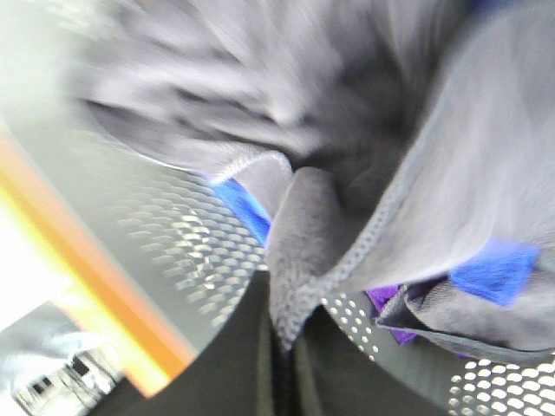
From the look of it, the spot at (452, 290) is 12.2 inches from the camera.
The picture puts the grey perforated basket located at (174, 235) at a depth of 11.9 inches.
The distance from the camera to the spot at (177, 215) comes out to 12.3 inches.
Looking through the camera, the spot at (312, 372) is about 2.8 inches away.
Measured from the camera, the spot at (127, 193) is 11.8 inches away.
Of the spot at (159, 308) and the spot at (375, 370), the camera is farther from the spot at (159, 308).
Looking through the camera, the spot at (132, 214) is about 11.5 inches away.
